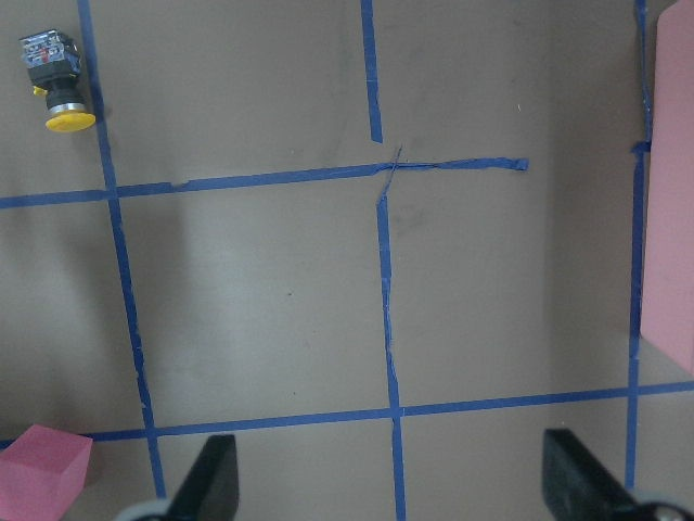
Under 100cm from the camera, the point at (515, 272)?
Yes.

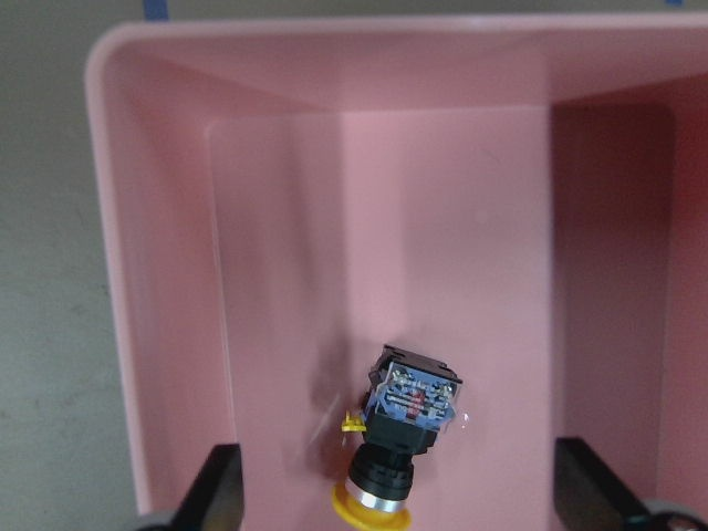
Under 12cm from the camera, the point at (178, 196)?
No.

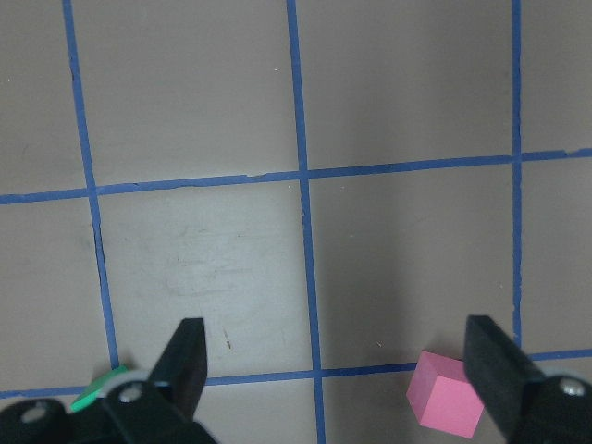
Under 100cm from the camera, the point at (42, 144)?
Yes.

